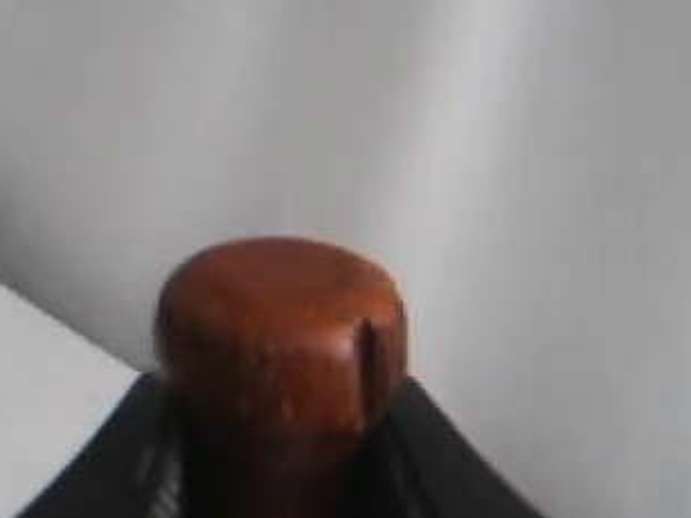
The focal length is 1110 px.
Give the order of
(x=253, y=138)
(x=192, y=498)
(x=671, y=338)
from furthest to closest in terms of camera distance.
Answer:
(x=253, y=138), (x=671, y=338), (x=192, y=498)

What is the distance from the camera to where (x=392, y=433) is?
102 millimetres

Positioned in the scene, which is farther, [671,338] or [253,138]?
[253,138]

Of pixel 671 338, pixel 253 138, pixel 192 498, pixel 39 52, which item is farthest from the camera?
pixel 39 52

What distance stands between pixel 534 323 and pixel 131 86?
32.3cm

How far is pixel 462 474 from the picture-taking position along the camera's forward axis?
94mm

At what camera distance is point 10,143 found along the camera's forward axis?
0.845 metres

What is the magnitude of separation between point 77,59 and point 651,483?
47.5 cm

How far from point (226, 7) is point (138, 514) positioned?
2.155 ft

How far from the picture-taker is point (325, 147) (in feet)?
2.301

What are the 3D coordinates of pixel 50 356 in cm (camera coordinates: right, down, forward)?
(-21.2, 7.1, 79.0)

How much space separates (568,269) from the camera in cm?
64.4

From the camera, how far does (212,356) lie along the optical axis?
104mm

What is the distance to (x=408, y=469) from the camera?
0.094 metres

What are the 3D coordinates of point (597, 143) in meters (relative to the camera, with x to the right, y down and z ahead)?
(0.138, -0.064, 0.619)

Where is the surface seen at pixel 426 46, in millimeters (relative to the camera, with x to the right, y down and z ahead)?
(48, -125, 652)

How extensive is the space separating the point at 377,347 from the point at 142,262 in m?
0.711

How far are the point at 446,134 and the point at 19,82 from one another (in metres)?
0.354

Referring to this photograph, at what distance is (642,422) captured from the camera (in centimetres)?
64.2

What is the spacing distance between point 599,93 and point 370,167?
0.487 ft

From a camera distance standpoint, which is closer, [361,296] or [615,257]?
[361,296]

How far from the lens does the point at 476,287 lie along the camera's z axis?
2.214 ft
